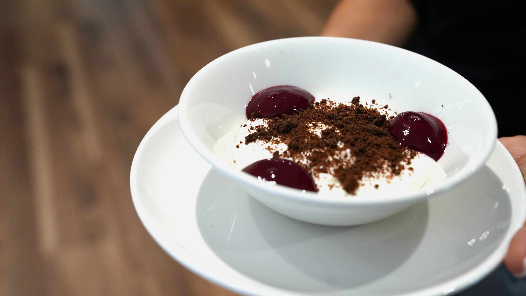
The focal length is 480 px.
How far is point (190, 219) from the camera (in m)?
0.237
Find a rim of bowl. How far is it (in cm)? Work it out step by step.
Pixel: (331, 199)
Edge pixels: (181, 123), (488, 154)
Size in pixels = sqrt((488 - 181)^2 + (154 - 123)^2) = 309 px
True size ≈ 13.0 cm
Depth = focal length * true size / size in pixels = 480 * 13.0 / 309 = 20.2 cm
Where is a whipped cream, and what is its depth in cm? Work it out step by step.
Pixel: (331, 182)
Edge pixels: (233, 144), (443, 177)
Size in pixels = sqrt((443 - 233)^2 + (177 - 144)^2) = 213 px
True size ≈ 10.7 cm
Depth = focal length * true size / size in pixels = 480 * 10.7 / 213 = 24.1 cm
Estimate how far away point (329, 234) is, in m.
0.232
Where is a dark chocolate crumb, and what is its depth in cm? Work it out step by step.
Pixel: (338, 142)
Edge pixels: (256, 126), (414, 156)
Size in pixels = sqrt((414 - 256)^2 + (156 - 126)^2) = 161 px
True size ≈ 8.5 cm
Depth = focal length * true size / size in pixels = 480 * 8.5 / 161 = 25.3 cm
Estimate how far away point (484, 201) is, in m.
0.245
